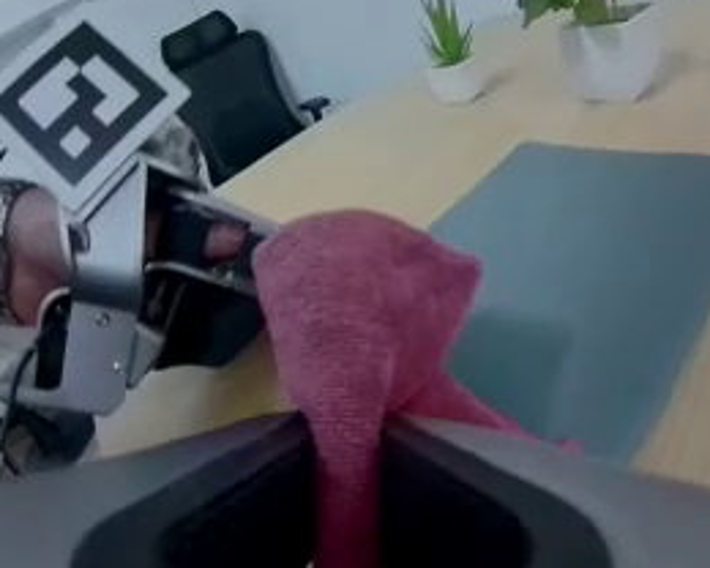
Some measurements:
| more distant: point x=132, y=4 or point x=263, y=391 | Point x=132, y=4 |
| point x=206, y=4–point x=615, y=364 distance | 220.5 cm |
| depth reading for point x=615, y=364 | 13.6 cm |
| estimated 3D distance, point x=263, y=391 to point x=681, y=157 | 26.9 cm |
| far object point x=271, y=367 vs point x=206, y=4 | Point x=206, y=4 |
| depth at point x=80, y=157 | 13.6 cm |
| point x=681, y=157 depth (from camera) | 19.1 cm |
